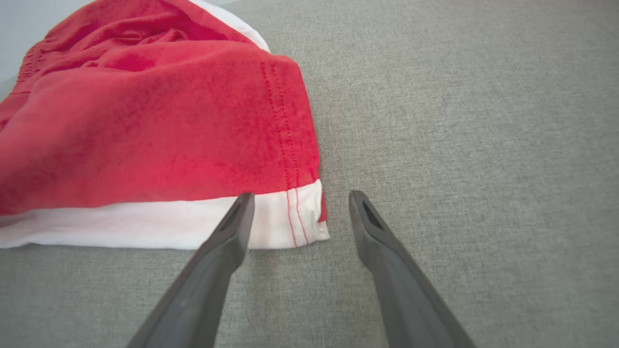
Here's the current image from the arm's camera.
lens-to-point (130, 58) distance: 4.9 in
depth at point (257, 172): 4.9 in
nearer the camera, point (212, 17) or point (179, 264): Point (179, 264)
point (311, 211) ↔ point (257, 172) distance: 1.4 in
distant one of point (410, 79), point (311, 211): Point (410, 79)
